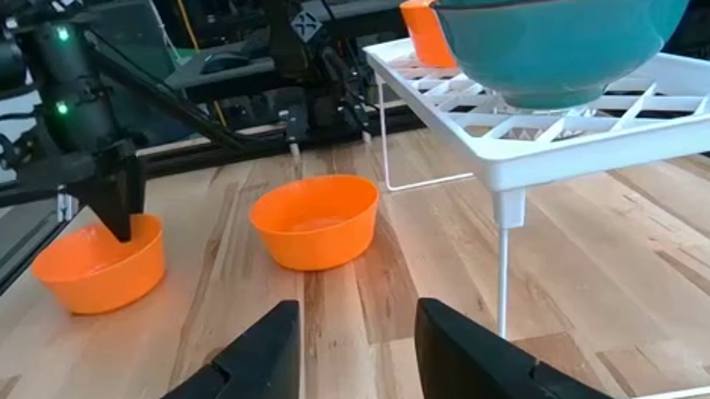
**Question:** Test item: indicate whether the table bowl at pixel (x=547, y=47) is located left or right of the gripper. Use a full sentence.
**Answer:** In the photo, the table bowl at pixel (x=547, y=47) is found to the right of the gripper.

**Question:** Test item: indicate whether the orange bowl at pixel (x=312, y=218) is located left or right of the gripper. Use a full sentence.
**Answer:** In the photo, the orange bowl at pixel (x=312, y=218) is found to the left of the gripper.

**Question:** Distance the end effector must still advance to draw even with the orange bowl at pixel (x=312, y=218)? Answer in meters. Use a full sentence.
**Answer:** Counting only the direction the gripper points, the orange bowl at pixel (x=312, y=218) is ahead of the jaw tips by 0.384 meters.

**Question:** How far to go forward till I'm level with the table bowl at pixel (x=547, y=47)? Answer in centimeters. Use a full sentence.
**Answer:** The axial distance from the jaws to the table bowl at pixel (x=547, y=47) is 12.5 centimeters.

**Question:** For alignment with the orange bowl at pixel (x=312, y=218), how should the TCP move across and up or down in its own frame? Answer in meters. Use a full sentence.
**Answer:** In the gripper's own frame, pointing the fingers straight at the orange bowl at pixel (x=312, y=218) calls for a shift of 0.014 meters left and 0.105 meters down.

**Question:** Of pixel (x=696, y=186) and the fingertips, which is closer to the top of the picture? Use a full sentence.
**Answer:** Pixel (x=696, y=186) is nearer the top of the picture than the fingertips.

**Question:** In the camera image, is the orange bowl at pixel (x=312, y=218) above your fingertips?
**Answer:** Yes.

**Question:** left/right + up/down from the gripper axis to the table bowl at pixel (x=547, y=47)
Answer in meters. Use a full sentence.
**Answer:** In the tool frame, pointing the fingers straight at the table bowl at pixel (x=547, y=47) calls for a shift of 0.087 meters right and 0.058 meters up.

